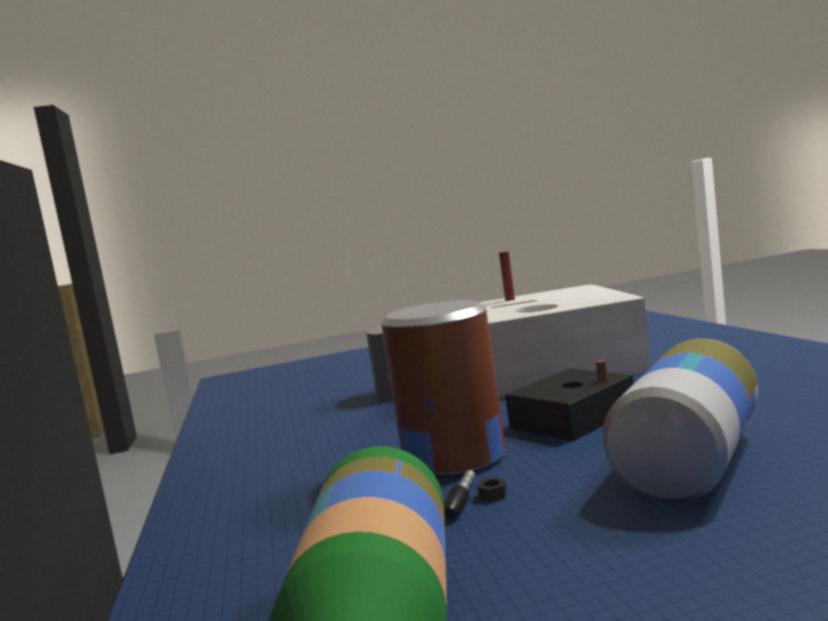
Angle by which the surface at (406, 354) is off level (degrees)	90
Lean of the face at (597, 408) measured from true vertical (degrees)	0
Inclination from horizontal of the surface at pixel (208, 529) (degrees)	0
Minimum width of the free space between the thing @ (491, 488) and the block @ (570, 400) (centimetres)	9.1
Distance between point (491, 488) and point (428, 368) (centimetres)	8.5
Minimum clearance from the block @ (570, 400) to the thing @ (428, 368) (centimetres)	3.1
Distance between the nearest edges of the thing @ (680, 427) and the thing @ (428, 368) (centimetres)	8.5
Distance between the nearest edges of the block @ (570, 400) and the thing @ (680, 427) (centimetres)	4.0
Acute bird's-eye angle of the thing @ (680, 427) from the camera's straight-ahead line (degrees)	35
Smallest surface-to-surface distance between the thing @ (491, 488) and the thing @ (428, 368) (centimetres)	2.9
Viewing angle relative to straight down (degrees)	82
